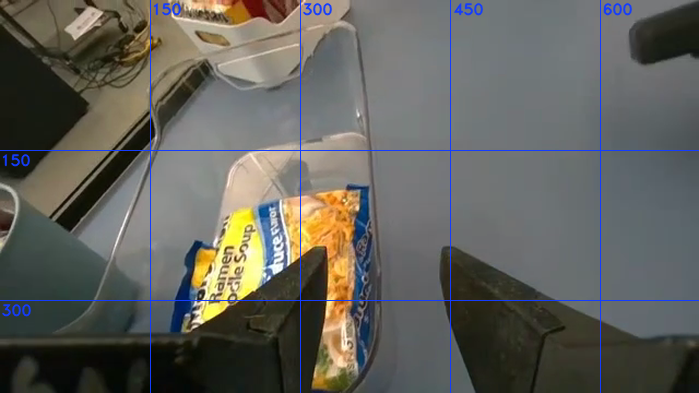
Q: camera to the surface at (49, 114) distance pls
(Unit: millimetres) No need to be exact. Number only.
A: 2007
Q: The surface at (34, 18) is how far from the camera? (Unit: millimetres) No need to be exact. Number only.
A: 2736
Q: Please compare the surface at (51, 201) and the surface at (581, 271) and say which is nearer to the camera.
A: surface at (581, 271)
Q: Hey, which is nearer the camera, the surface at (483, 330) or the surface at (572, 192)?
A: surface at (483, 330)
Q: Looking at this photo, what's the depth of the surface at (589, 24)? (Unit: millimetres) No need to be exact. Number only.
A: 346
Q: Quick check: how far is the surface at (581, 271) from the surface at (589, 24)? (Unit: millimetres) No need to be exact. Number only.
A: 266
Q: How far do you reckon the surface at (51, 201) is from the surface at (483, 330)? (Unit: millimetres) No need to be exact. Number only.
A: 2303
